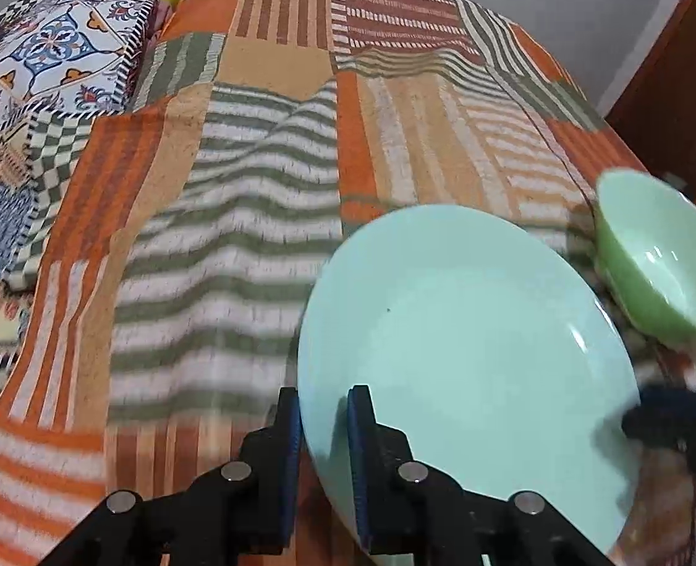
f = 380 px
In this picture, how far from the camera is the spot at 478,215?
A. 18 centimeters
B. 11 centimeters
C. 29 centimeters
A.
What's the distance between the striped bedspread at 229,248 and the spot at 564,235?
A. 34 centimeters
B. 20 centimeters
B.
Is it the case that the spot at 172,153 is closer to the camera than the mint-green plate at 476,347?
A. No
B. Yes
A.
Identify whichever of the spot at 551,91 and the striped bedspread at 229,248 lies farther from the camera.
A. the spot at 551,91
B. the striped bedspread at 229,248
A.
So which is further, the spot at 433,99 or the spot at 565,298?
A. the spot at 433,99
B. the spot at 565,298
A.
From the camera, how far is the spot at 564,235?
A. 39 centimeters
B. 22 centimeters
B.
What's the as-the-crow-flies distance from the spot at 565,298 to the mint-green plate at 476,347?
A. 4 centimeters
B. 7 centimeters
B.
